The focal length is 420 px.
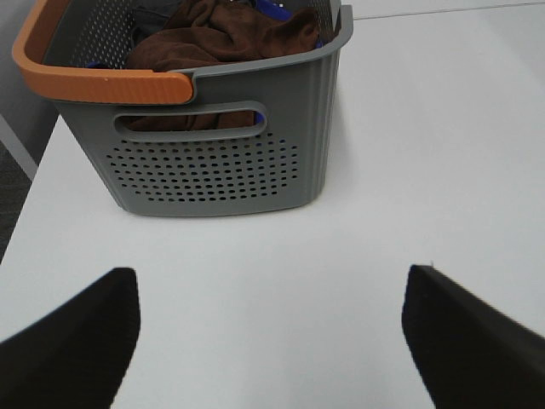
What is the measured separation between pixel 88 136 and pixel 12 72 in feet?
1.121

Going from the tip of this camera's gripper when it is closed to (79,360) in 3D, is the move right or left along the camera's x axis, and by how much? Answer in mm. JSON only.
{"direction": "left", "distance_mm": 39}

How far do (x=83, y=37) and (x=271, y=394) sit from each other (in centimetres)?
39.1

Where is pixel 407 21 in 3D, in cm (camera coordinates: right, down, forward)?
(21.7, -26.1, 67.5)

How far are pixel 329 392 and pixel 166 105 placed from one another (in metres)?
0.256

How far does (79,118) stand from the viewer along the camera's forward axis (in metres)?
0.336

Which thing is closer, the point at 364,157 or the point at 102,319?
the point at 102,319

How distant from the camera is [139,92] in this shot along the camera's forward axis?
30.5 centimetres

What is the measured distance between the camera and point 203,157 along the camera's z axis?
14.43 inches

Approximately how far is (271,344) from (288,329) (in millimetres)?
20

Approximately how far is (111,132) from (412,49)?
0.466m

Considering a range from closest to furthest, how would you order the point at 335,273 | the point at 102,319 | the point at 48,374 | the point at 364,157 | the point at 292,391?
the point at 48,374 < the point at 102,319 < the point at 292,391 < the point at 335,273 < the point at 364,157

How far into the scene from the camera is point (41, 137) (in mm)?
660

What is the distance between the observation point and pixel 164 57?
41.0cm

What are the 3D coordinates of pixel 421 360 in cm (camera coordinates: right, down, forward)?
(3.9, 4.5, 11.0)

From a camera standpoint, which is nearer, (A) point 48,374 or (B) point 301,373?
(A) point 48,374

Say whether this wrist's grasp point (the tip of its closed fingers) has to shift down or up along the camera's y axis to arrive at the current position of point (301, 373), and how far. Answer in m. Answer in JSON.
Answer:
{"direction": "down", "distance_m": 0.120}

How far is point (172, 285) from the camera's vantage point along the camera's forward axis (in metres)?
0.398

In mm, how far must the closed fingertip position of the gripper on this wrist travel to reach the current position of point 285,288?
277

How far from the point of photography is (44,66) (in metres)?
0.312

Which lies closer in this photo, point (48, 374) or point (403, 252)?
point (48, 374)

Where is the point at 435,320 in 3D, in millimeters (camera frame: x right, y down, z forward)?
(40, 32, 102)

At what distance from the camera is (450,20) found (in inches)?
26.40

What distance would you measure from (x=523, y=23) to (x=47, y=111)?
2.485ft

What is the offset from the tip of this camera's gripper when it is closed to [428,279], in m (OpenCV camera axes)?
(0.040, -0.008, -0.015)

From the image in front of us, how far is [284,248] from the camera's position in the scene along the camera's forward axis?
41.8 centimetres

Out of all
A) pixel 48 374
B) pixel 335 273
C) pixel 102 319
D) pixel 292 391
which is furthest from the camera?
pixel 335 273
